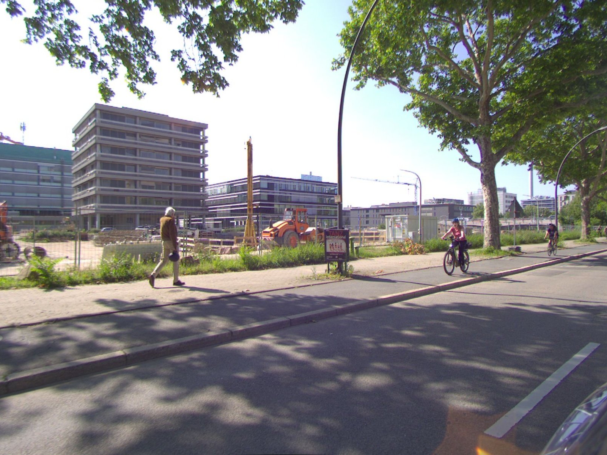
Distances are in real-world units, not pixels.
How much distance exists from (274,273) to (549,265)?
12150mm

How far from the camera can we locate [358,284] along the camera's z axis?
960cm

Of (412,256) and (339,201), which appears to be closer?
(339,201)

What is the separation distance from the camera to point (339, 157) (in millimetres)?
11260

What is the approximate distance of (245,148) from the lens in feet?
220

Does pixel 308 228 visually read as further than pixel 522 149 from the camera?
No

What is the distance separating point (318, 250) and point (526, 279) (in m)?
6.99

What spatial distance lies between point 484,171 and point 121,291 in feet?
61.9

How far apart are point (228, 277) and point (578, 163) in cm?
3657

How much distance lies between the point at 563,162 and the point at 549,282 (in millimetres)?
31306

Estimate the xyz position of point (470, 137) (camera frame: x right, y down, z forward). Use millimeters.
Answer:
(9894, -5193, 22912)

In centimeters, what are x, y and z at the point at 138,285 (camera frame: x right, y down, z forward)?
(-401, 134, 894)

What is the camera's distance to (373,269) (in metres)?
12.6

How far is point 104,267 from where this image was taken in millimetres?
10071

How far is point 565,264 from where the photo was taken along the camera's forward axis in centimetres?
1645

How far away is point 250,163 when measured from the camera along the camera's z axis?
215 ft

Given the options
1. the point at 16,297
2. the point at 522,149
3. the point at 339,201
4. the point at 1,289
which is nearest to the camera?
the point at 16,297

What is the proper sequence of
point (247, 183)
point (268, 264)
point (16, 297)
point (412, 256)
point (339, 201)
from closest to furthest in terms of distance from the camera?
point (16, 297), point (339, 201), point (268, 264), point (412, 256), point (247, 183)

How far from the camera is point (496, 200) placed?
20148 mm

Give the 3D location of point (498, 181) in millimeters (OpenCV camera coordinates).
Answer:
(10221, -2368, 20327)

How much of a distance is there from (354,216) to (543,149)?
2569cm

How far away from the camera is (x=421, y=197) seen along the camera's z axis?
75.6ft
